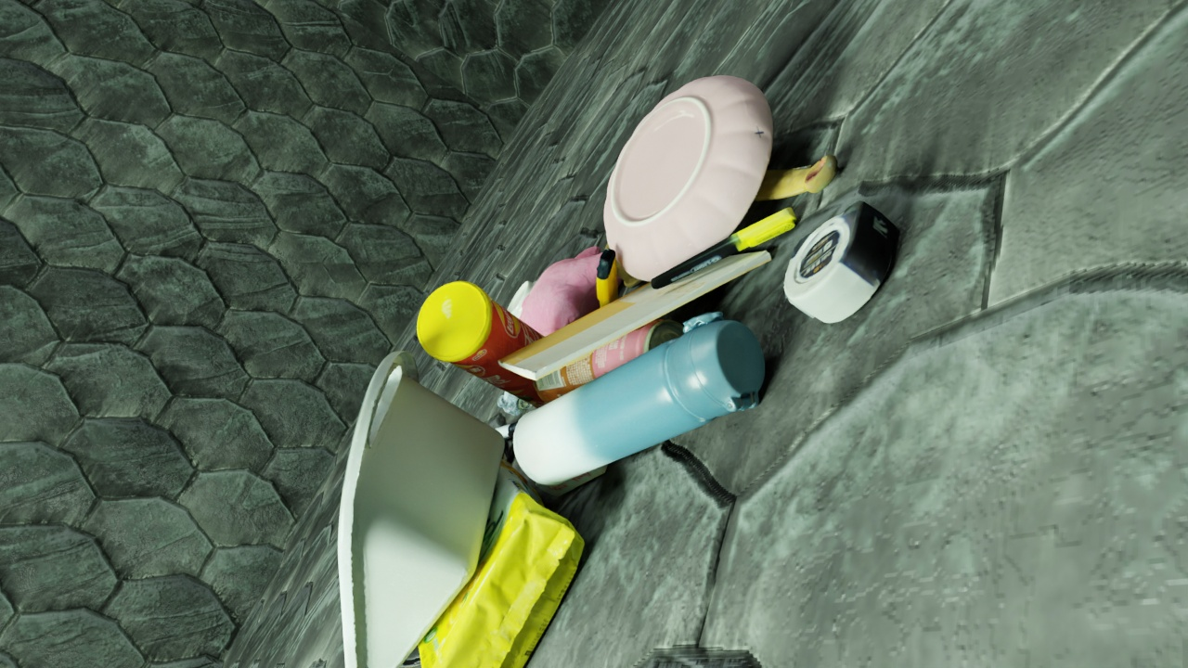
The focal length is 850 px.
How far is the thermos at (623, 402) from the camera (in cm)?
61.9
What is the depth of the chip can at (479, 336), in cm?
81.3
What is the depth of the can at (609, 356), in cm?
70.6
